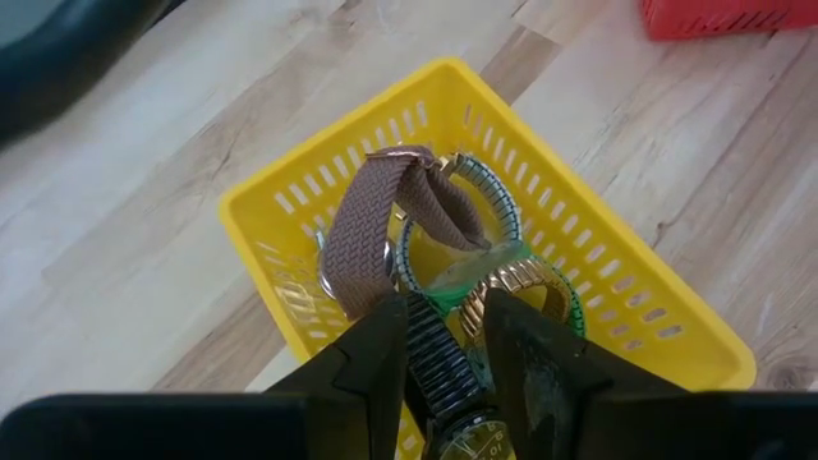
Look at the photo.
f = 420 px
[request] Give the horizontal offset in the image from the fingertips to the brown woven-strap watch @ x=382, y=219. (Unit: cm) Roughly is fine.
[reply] 2 centimetres to the left
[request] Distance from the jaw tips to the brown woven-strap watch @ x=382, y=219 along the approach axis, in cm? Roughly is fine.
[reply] 3 centimetres
